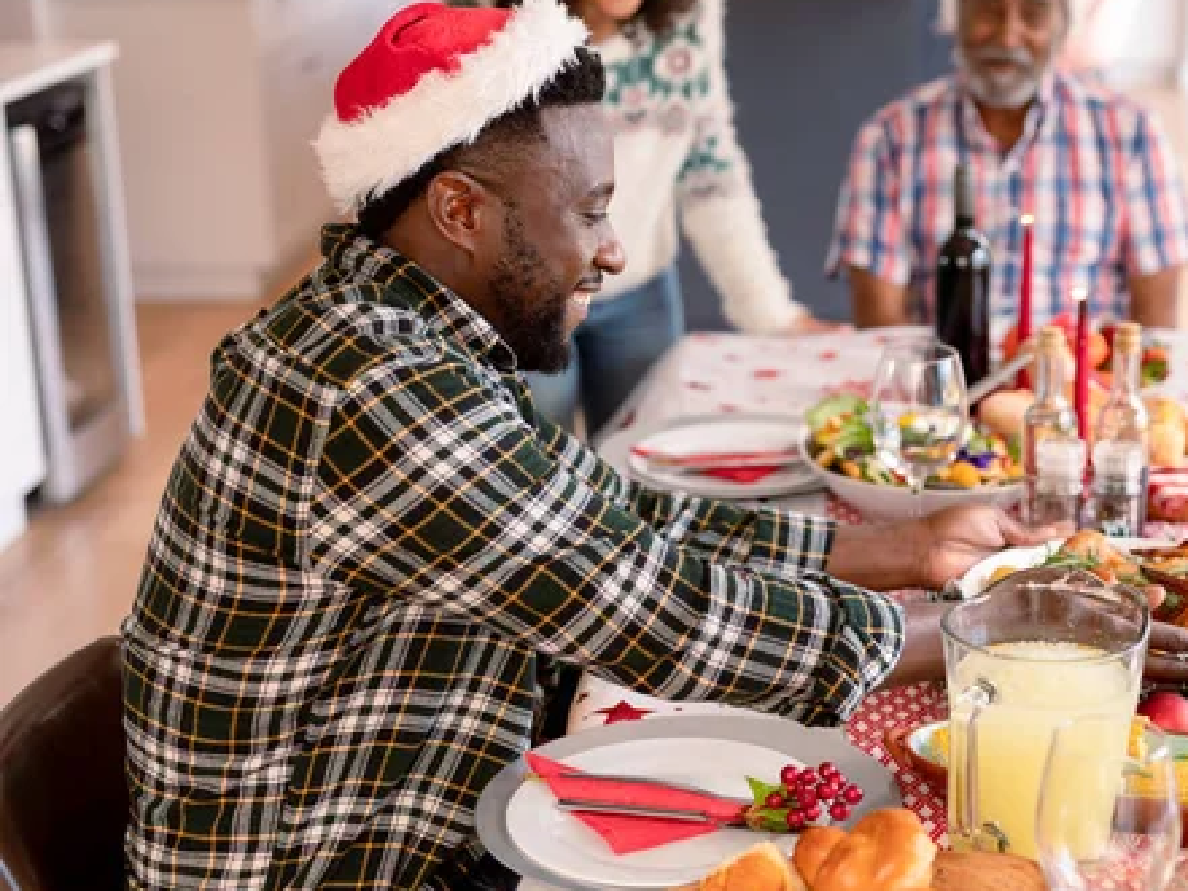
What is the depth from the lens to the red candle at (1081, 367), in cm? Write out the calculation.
Opposite edges: (1081, 293), (1081, 440)
Actual size across the line of sight ≈ 14.6 cm
Size in the image = 440 - 293 = 147 px
Focal length ≈ 2040 px
Distance from the camera = focal length · actual size / size in the image = 2040 · 14.6 / 147 = 202.6 cm
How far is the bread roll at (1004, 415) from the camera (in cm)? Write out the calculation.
Opposite edges: (976, 406), (1030, 406)
Actual size across the line of sight ≈ 5.8 cm
Size in the image = 1030 - 976 = 54 px
Distance from the camera = focal length · actual size / size in the image = 2040 · 5.8 / 54 = 219.1 cm
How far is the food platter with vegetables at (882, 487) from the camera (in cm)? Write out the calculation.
Opposite edges: (801, 436), (1023, 498)
Actual size across the line of sight ≈ 23.2 cm
Size in the image = √((1023 - 801)² + (498 - 436)²) = 230 px
Distance from the camera = focal length · actual size / size in the image = 2040 · 23.2 / 230 = 205.8 cm
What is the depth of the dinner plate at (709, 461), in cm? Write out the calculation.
Opposite edges: (622, 459), (811, 460)
Actual size across the line of sight ≈ 20.7 cm
Size in the image = √((811 - 622)² + (460 - 459)²) = 189 px
Distance from the camera = focal length · actual size / size in the image = 2040 · 20.7 / 189 = 223.4 cm
